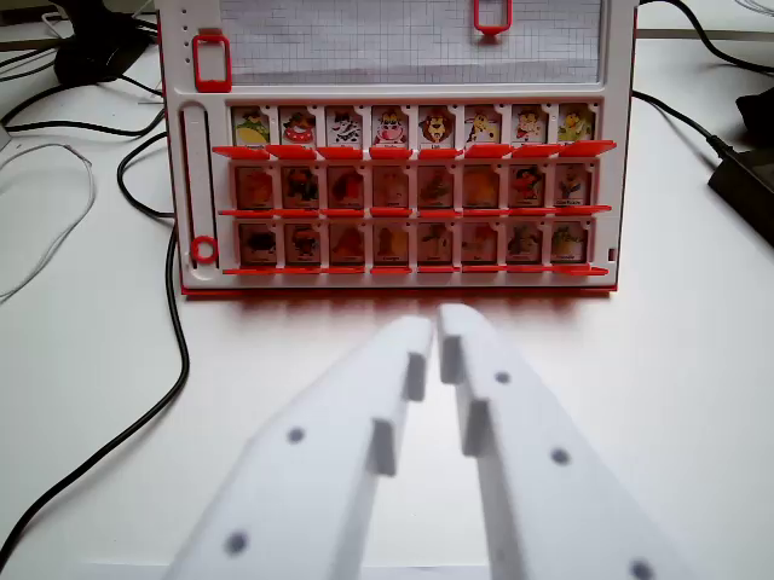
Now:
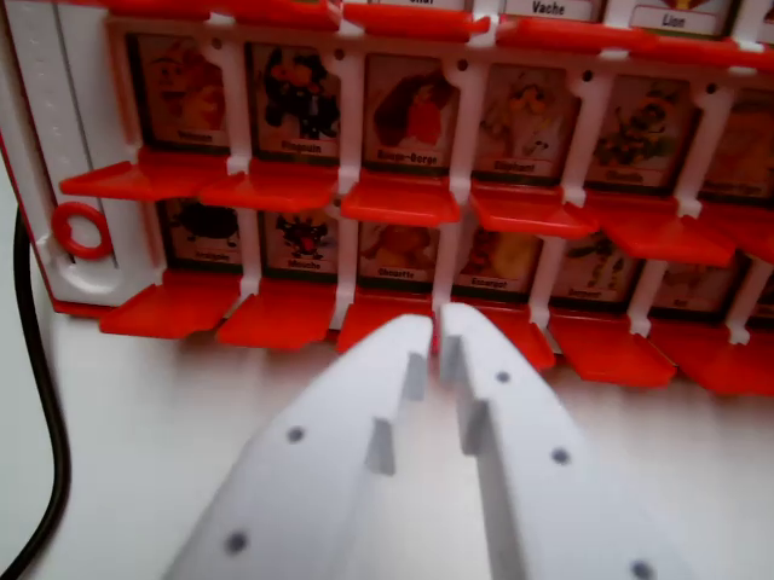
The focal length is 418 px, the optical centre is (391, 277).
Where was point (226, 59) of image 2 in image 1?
[274, 173]
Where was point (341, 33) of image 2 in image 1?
[317, 159]
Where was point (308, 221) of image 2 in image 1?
[306, 237]
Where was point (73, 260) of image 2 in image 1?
[196, 266]
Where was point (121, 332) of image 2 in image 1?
[231, 275]
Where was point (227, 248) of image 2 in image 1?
[269, 254]
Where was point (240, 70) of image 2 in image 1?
[279, 176]
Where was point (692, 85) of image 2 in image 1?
[446, 166]
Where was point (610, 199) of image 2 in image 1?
[428, 211]
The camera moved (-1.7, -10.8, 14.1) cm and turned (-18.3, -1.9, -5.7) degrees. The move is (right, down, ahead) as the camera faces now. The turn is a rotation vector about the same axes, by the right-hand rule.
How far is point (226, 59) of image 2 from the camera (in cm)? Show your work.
Same point in image 1: (274, 173)
Lens distortion: small
Corrected for the turn = (274, 173) rotated by (18.3, 1.9, 5.7) degrees = (292, 2)
Shift in x = 292 - 226 = 66 px
Pixels from centre = 292 - 391 = -99 px
Depth = (focal length · move right - pixels from centre · move ahead) / shift = (418 · (-1.7) - (-99) · 14.1) / 66 = (-710.6 - (-1395.9)) / 66 = 685.3 / 66 = 10.4 cm
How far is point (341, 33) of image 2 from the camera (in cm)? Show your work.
Same point in image 1: (317, 159)
Lens distortion: small
Corrected for the turn = (317, 159) rotated by (18.3, 1.9, 5.7) degrees = (342, -12)
Shift in y = -12 - 33 = -45 px
Pixels from centre = -12 - 277 = -289 px
Depth = (focal length · move down - pixels from centre · move ahead) / shift = (418 · (-10.8) - (-289) · 14.1) / (-45) = (-4514.4 - (-4074.9)) / (-45) = -439.5 / (-45) = 9.8 cm
